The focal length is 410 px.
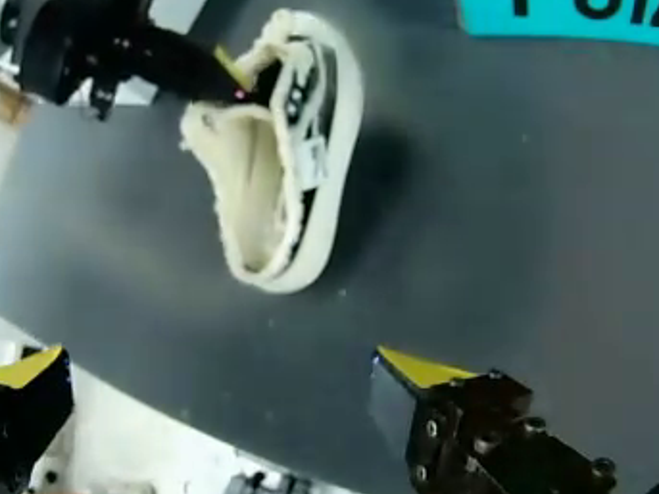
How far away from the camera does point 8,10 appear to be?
0.583 ft

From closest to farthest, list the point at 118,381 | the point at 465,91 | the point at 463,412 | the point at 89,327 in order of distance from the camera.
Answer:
the point at 463,412 → the point at 465,91 → the point at 118,381 → the point at 89,327

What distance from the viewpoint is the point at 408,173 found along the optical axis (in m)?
0.319

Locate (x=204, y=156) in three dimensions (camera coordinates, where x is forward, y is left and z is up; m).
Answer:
(0.293, 0.093, 0.069)

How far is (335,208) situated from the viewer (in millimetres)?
313

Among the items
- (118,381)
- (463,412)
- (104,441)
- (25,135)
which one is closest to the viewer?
(463,412)

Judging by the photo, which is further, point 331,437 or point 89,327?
point 89,327

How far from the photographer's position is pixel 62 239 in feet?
1.509

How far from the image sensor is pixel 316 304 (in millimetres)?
317

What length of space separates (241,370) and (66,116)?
1.754 ft

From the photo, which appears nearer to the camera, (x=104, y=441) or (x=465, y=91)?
(x=465, y=91)

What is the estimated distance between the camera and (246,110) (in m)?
0.285

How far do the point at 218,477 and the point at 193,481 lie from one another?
0.099 meters

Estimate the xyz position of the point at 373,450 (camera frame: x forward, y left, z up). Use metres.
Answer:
(0.270, -0.040, -0.146)

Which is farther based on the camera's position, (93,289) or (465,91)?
(93,289)

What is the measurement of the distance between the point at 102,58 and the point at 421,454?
0.272m

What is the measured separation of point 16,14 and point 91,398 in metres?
1.517

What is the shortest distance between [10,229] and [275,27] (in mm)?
564

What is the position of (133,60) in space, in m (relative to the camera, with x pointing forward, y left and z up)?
(0.239, 0.132, 0.131)

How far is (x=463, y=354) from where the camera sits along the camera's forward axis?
0.268 meters

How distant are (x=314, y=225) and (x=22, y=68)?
227mm

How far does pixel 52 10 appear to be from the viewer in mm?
167

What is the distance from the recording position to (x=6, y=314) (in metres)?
0.473
